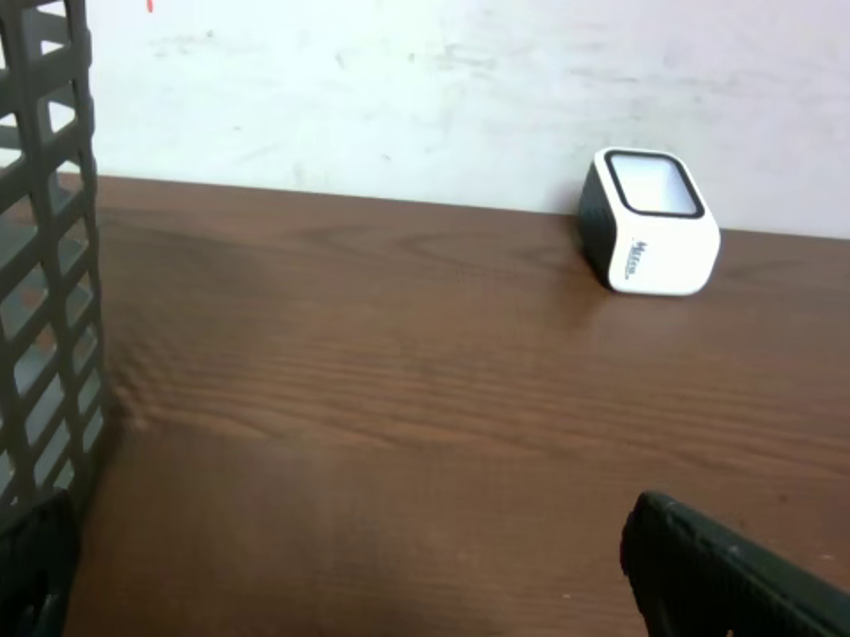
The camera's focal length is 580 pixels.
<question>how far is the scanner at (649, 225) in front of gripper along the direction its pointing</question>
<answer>35.6 cm</answer>
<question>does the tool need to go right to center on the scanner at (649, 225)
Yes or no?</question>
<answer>yes</answer>
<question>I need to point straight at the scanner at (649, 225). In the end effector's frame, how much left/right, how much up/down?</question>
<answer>right by 23.1 cm and down by 5.6 cm</answer>
